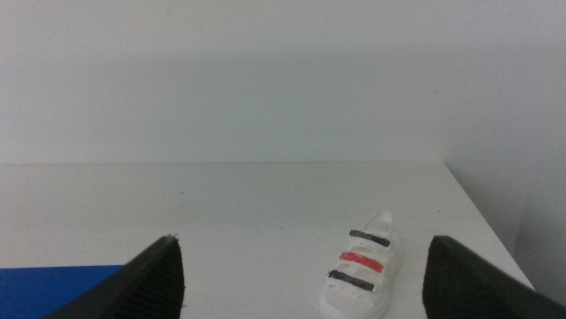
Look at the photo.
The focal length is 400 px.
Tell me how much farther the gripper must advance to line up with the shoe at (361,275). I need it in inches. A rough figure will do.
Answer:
around 7 inches
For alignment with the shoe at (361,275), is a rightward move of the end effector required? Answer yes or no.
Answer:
yes
